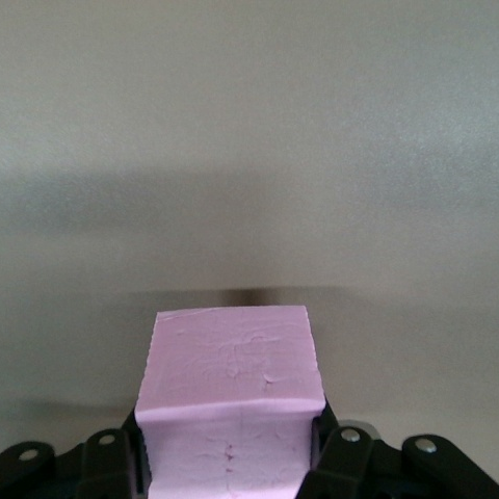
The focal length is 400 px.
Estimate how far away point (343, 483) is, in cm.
8.7
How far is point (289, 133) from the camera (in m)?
0.20
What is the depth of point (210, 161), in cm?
20.2
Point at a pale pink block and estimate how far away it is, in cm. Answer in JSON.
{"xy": [232, 392], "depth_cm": 13.2}
